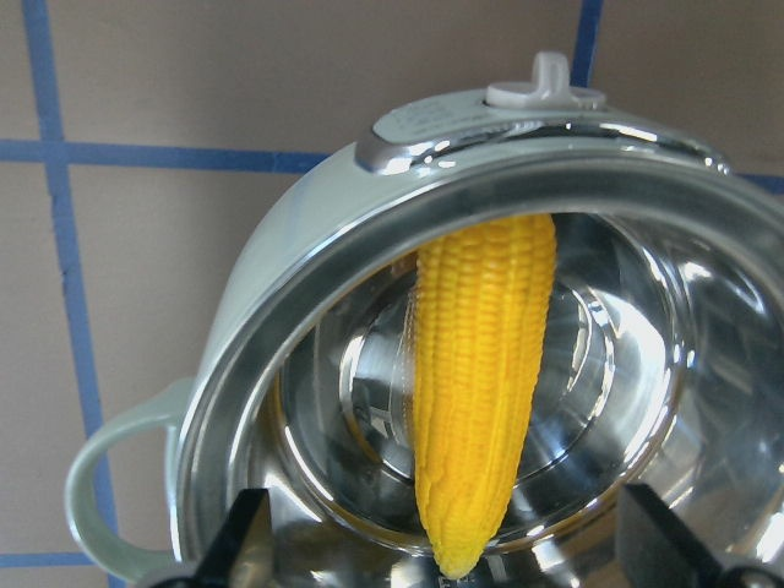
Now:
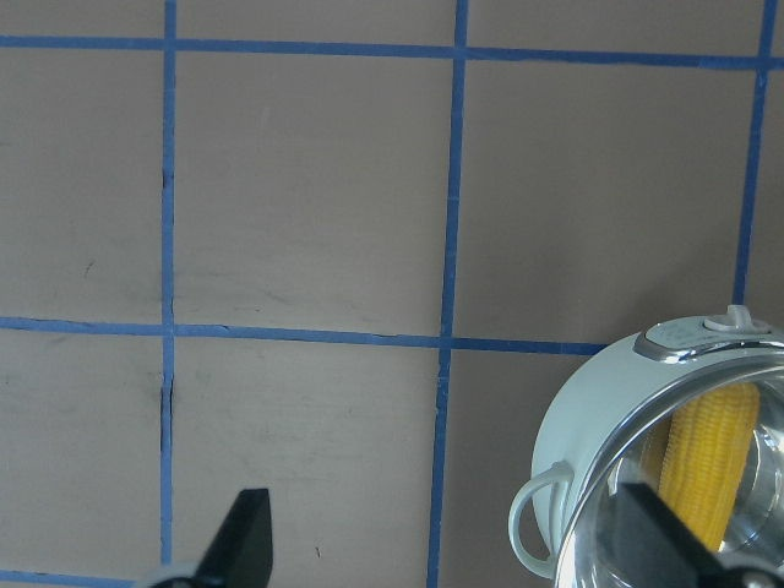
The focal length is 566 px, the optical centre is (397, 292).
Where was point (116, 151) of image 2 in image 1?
out of view
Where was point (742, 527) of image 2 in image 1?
[549, 442]
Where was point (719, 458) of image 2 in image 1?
[495, 358]
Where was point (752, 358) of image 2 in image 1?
[550, 158]
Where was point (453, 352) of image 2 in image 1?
[73, 169]
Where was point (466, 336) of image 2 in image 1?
[91, 139]
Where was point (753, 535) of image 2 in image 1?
[561, 455]
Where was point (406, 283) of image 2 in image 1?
out of view
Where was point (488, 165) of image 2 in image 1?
out of view
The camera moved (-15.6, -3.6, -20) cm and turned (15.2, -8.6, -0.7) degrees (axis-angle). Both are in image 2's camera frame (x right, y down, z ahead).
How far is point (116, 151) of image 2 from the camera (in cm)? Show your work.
In image 1: out of view, so can't triangulate
Depth ≈ 48.1 cm
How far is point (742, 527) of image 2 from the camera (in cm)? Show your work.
In image 1: (549, 442)
Lens distortion: small
With the camera's turn undone = (549, 442) rotated by (-15.2, 8.6, 0.7) degrees = (667, 638)
Shift in y = 638 - 527 = 111 px
Pixels from centre = 638 - 292 = 346 px
Depth = (focal length × move down - pixels from centre × move ahead) / shift = (566 × (-3.6) - 346 × (-20)) / 111 = (-2037.6 - (-6920)) / 111 = 4882.4 / 111 = 44.0 cm
